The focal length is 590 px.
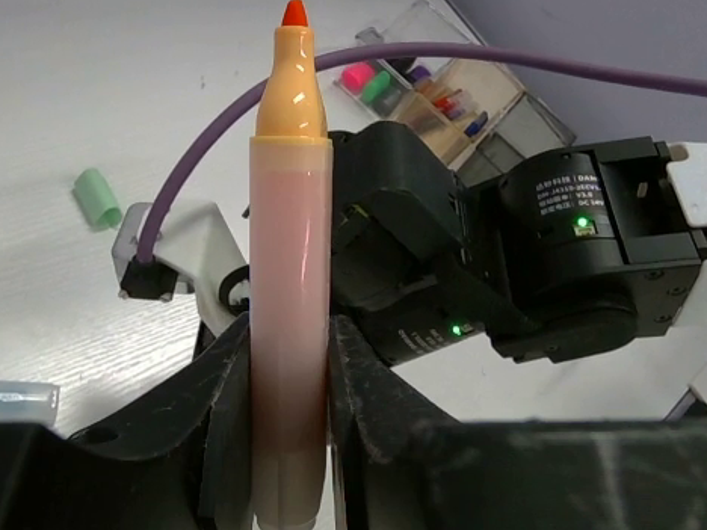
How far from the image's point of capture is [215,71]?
1.858 feet

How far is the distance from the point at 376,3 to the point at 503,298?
0.636 m

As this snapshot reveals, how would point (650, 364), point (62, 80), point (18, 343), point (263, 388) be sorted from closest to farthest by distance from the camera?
1. point (263, 388)
2. point (18, 343)
3. point (62, 80)
4. point (650, 364)

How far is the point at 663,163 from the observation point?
24.1 centimetres

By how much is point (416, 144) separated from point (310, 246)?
137mm

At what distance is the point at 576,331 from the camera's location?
231 mm

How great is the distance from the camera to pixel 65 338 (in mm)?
376

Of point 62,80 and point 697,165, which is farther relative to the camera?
point 62,80

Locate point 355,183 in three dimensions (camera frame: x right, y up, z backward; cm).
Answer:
(0.1, 2.9, -20.9)

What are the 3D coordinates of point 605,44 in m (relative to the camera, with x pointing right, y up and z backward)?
(0.326, 0.287, -0.782)

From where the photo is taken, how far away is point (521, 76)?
87.1 centimetres

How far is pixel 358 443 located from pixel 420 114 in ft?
2.015

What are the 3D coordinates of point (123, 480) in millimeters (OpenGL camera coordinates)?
(-15, -14, -38)

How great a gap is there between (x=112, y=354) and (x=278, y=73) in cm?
33.3

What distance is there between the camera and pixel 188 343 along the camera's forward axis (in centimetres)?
41.5

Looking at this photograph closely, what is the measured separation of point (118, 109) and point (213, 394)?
18.23 inches

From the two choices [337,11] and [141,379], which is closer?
[141,379]

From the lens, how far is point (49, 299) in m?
0.384

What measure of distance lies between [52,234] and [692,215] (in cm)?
38.5

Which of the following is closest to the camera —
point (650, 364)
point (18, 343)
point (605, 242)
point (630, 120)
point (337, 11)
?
point (605, 242)

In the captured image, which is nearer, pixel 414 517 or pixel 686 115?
pixel 414 517

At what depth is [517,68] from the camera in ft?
2.855

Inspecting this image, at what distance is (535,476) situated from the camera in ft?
0.108
